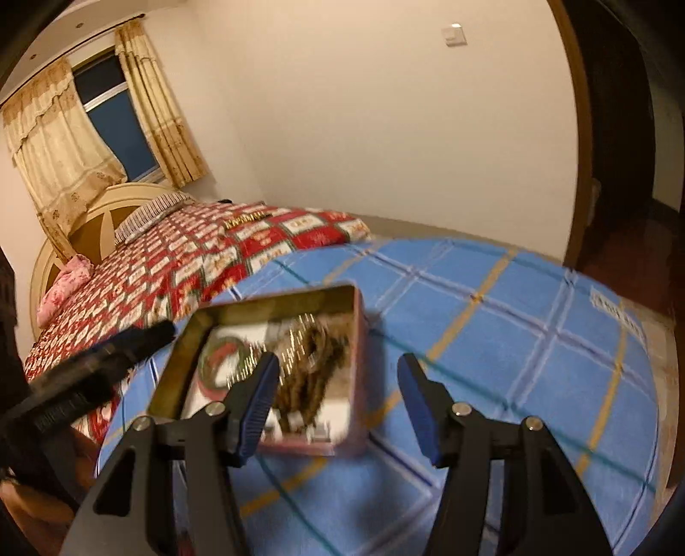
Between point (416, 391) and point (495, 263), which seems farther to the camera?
point (495, 263)

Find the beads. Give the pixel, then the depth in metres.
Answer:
(308,385), 0.207 metres

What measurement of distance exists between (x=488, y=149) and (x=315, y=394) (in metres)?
1.097

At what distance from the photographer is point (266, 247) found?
0.472m

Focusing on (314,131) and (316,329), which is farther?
(314,131)

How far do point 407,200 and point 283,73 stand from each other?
1.119 m

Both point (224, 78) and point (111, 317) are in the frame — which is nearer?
point (111, 317)

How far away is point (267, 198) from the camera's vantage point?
231.3 centimetres

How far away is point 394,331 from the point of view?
23.6 cm

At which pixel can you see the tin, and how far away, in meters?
(274, 300), 0.264 meters

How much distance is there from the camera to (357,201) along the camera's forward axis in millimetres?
1564

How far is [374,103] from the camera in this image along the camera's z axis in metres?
1.011

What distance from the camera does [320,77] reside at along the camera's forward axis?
1065mm

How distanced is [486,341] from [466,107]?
3.368 ft

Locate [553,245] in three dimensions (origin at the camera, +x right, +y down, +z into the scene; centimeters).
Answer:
(95.7, -20.4, 83.9)

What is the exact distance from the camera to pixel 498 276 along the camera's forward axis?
228 millimetres

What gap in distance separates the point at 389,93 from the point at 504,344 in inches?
47.43

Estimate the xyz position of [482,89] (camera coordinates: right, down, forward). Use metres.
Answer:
(0.555, -0.763, 0.644)

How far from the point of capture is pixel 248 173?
215.9 centimetres
